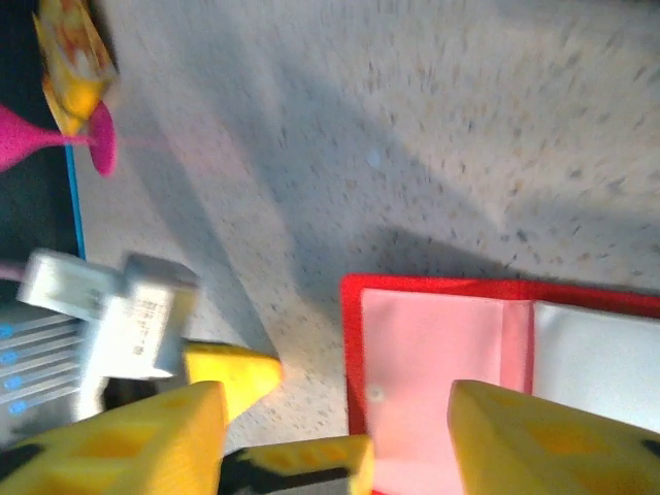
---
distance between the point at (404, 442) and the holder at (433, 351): 44 mm
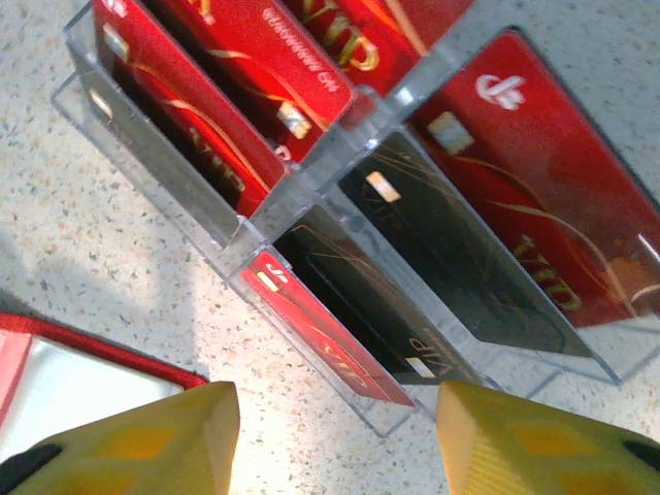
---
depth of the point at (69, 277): 191 mm
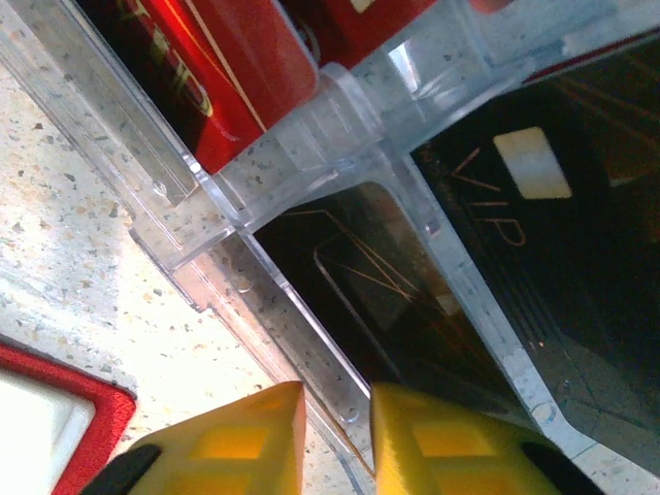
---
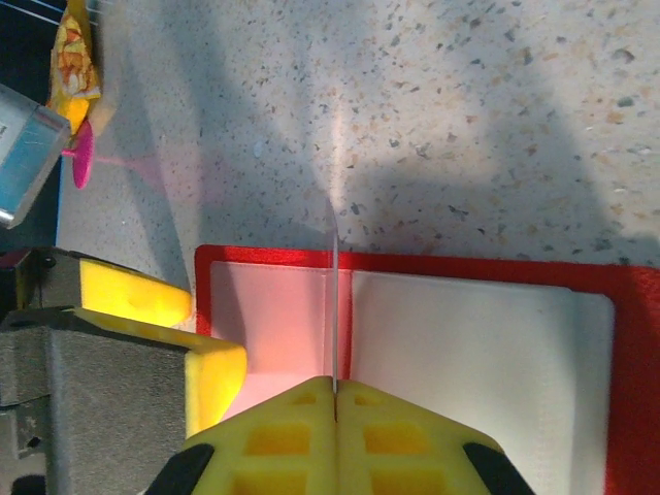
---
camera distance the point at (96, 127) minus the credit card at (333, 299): 275 mm
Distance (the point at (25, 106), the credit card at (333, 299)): 119 mm
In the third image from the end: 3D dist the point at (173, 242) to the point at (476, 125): 148 mm
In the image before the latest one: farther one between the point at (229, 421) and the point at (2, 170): the point at (2, 170)
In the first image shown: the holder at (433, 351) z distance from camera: 162 mm
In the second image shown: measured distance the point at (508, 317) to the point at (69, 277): 193 mm
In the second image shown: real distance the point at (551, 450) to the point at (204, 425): 62 mm
